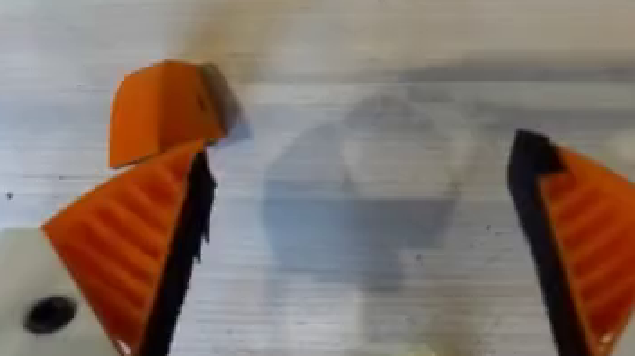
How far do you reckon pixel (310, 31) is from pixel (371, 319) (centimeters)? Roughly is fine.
~15 centimeters
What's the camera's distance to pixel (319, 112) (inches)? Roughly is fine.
~13 inches
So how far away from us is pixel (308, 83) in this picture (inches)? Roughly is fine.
~13 inches
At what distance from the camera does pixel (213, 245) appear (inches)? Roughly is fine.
~14 inches
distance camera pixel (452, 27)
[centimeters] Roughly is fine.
~33 centimeters
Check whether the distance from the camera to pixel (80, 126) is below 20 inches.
Yes
